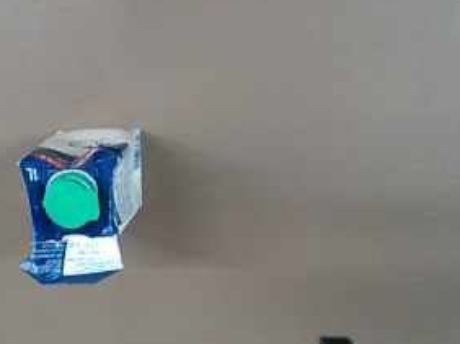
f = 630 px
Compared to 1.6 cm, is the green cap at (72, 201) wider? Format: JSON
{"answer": true}
